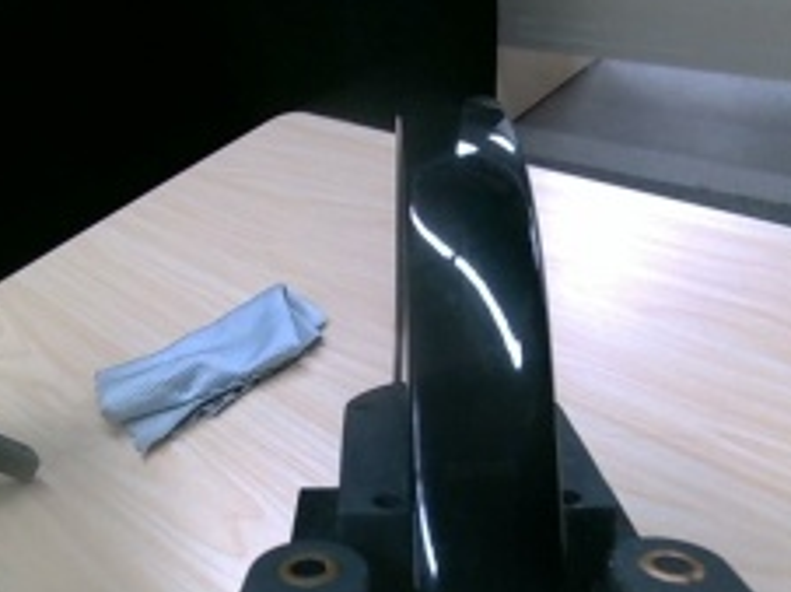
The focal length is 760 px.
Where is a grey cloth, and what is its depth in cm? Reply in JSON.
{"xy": [187, 380], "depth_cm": 43.8}
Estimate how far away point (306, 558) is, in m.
0.07
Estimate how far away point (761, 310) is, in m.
0.41
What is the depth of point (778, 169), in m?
1.72
